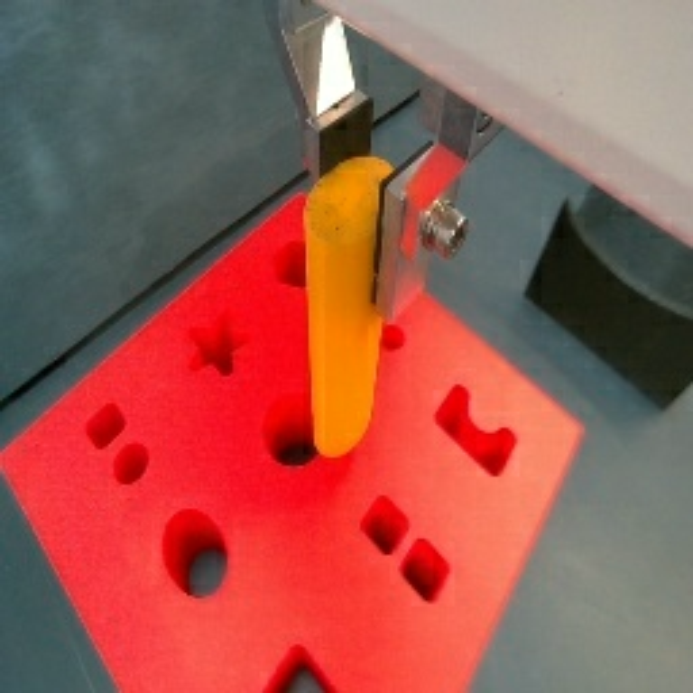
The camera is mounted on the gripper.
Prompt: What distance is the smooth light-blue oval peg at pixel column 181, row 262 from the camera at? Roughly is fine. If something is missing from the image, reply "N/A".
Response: N/A

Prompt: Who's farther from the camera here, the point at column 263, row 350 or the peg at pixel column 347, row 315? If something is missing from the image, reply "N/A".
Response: the point at column 263, row 350

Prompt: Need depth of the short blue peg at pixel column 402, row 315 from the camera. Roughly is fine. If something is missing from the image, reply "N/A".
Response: N/A

